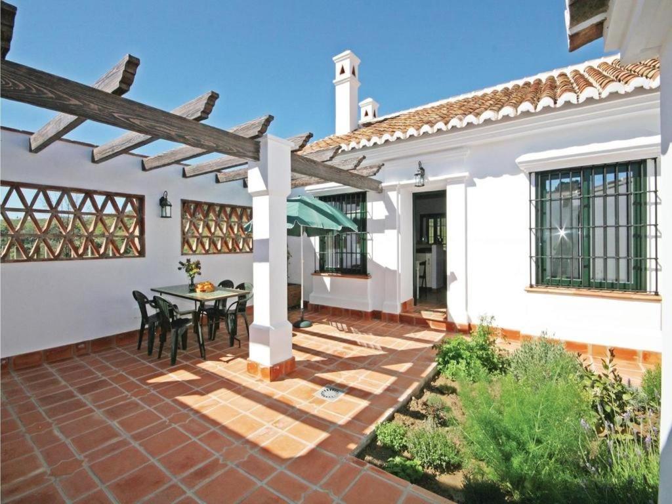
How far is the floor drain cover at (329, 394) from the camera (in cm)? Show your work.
Edge pixels: (319, 390), (342, 396)
Physical span: about 29.7 cm
Span in pixels = sqrt((342 - 319)^2 + (396 - 390)^2) = 24 px
Focal length: about 310 px
Distance = focal length * physical span / span in pixels = 310 * 29.7 / 24 = 383.6 cm
